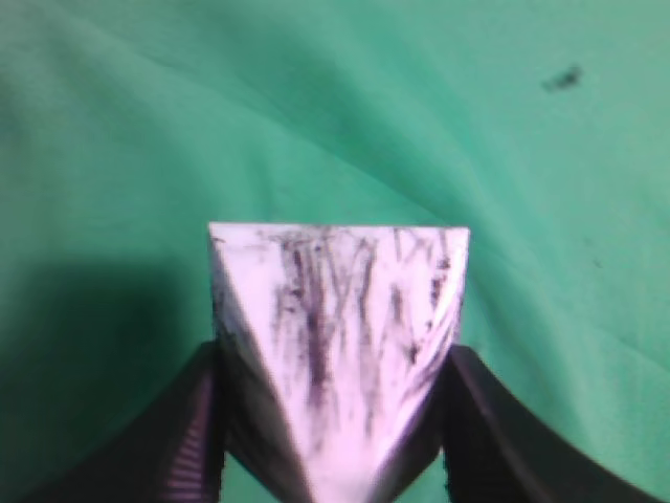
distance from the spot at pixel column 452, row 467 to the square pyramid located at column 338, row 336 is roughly 34 mm
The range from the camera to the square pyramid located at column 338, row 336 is 100 mm.
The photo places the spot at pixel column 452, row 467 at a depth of 102 mm.
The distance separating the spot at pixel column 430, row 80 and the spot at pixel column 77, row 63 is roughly 165 mm.
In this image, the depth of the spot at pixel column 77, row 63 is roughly 238 mm.
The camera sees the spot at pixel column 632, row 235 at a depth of 266 mm.
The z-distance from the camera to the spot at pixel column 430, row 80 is 250 mm.
